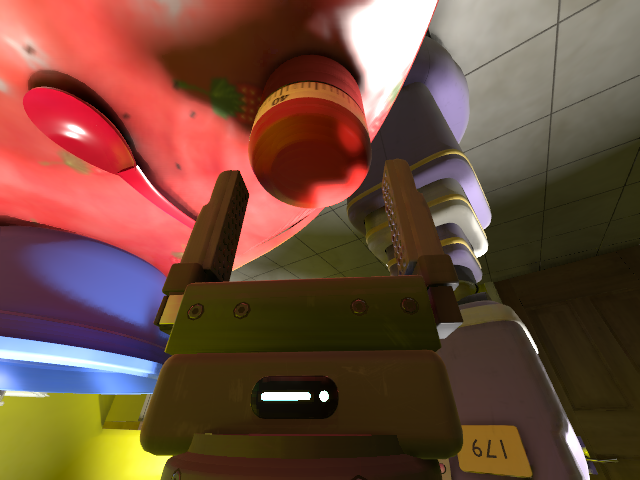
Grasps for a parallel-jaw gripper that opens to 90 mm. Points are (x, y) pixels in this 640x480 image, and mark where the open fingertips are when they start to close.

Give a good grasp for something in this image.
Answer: [[235, 129], [386, 139]]

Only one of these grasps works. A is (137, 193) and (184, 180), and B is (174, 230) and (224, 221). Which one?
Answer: A

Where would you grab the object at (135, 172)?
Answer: [[43, 139], [156, 123]]

